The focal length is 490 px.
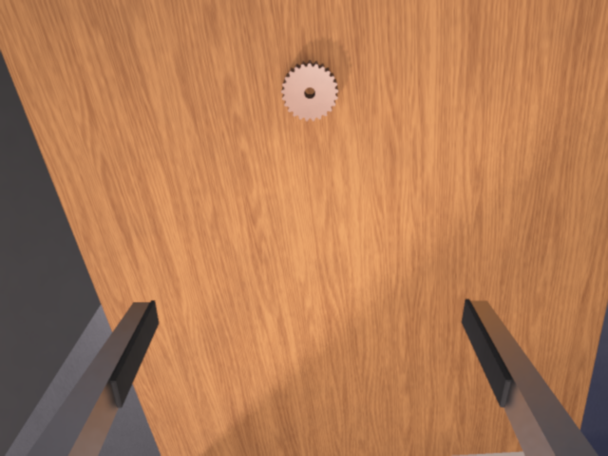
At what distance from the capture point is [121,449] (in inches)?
72.62

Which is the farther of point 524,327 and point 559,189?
point 524,327

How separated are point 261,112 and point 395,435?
0.43m

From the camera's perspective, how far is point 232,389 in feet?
1.88

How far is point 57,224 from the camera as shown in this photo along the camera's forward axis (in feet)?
2.98

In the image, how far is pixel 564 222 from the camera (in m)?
0.46

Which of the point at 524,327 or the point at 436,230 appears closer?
the point at 436,230

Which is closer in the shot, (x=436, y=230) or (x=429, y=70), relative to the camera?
(x=429, y=70)

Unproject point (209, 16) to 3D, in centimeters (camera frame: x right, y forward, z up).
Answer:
(-7.4, 38.0, 16.5)

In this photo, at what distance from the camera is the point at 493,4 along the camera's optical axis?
371 mm

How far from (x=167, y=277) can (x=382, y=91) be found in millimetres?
279

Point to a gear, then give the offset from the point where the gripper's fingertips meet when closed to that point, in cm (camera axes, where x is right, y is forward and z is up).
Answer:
(307, 80), offset (0.1, 23.2, 14.3)

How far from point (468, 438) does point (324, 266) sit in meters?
0.31

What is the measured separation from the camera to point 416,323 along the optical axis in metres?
0.52

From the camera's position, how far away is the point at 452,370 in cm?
55.0

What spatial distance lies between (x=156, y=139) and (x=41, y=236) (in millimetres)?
548

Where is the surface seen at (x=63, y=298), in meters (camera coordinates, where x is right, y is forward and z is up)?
(-0.446, 0.903, -0.131)

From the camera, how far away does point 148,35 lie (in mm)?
388
